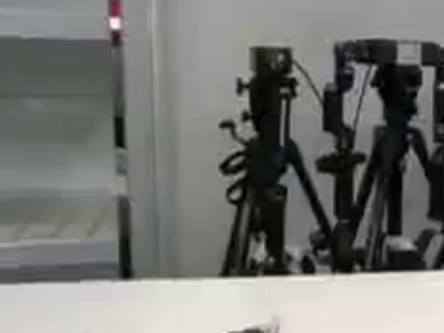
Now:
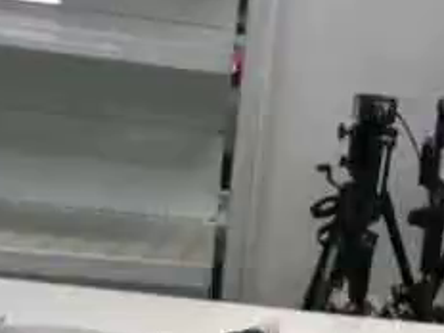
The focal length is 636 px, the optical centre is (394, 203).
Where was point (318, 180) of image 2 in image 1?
[222, 137]
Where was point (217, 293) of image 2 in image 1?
[127, 265]
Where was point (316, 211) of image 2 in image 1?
[225, 169]
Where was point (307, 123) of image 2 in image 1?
[202, 78]
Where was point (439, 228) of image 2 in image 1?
[349, 172]
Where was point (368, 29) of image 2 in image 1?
out of view
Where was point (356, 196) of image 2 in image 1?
[263, 149]
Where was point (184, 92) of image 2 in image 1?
[65, 58]
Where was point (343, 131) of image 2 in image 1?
[241, 85]
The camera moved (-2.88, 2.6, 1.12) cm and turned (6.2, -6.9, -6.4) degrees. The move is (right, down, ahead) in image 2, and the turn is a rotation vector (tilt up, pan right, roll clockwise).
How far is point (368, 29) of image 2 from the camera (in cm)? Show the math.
In image 1: out of view, so can't triangulate
Depth ≈ 167.3 cm
